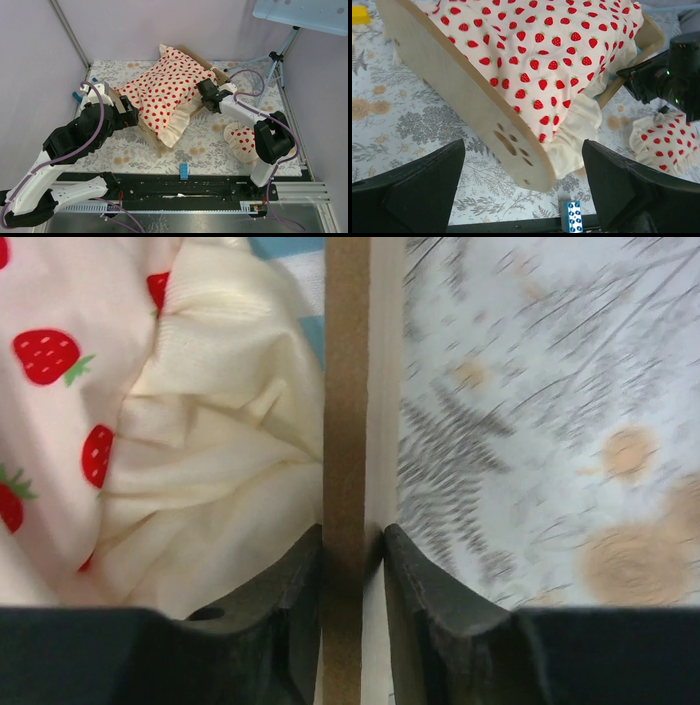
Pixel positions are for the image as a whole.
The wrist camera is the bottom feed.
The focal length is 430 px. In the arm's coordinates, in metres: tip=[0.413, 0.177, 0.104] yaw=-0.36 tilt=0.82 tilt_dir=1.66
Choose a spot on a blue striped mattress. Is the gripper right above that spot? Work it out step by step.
Blue striped mattress: at (300, 268)
Spot straight below the gripper: (431, 490)
Error right in the image ≈ -0.070 m
Error up in the image ≈ 0.119 m
Image right, in the arm's axes = (cos(yaw), sin(yaw)) = (cos(-0.36), sin(-0.36)) = (0.936, -0.352)
Image up, in the arm's axes = (-sin(yaw), cos(yaw)) = (0.352, 0.936)
Move = error right × image right + error up × image up = -0.070 × (0.936, -0.352) + 0.119 × (0.352, 0.936) = (-0.024, 0.136) m
New position = tip + move = (0.413, 0.177) + (-0.024, 0.136) = (0.389, 0.313) m
Distance to move = √((-0.024)² + 0.136²) = 0.138 m
Lined up (within 0.02 m)? 0.138 ≥ 0.02, so no
